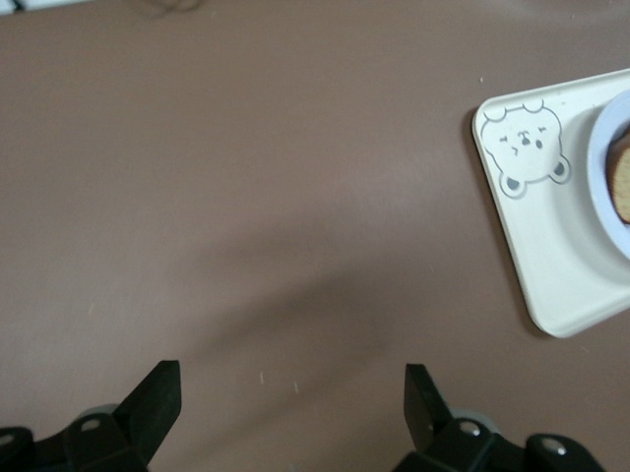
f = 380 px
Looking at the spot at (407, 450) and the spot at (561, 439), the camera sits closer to the spot at (561, 439).
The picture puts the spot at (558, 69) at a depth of 0.456 m.
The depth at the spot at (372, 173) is 0.377 m.
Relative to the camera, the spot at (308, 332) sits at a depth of 0.345 m.
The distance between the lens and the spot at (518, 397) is 0.394 m.
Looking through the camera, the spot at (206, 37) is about 0.348 m away.
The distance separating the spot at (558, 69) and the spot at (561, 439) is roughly 0.496 m.
